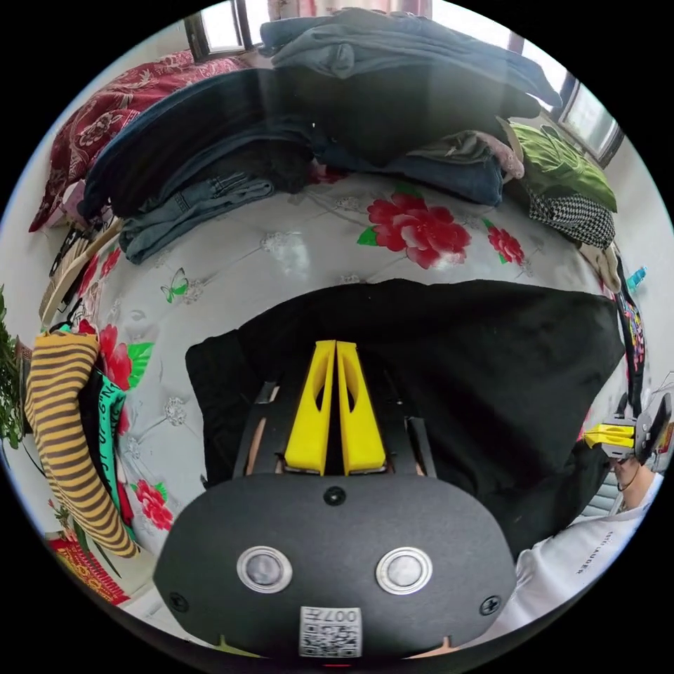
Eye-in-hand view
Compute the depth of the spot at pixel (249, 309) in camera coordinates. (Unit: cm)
Depth: 24.2 centimetres.
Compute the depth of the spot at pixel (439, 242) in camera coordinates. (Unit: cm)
Depth: 27.7 centimetres.
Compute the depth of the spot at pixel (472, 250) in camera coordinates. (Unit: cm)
Depth: 27.7 centimetres.
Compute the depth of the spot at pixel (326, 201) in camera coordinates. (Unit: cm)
Depth: 29.3 centimetres.
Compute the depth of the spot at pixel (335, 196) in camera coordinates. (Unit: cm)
Depth: 29.7 centimetres.
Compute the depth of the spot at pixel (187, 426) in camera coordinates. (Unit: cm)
Depth: 20.1 centimetres.
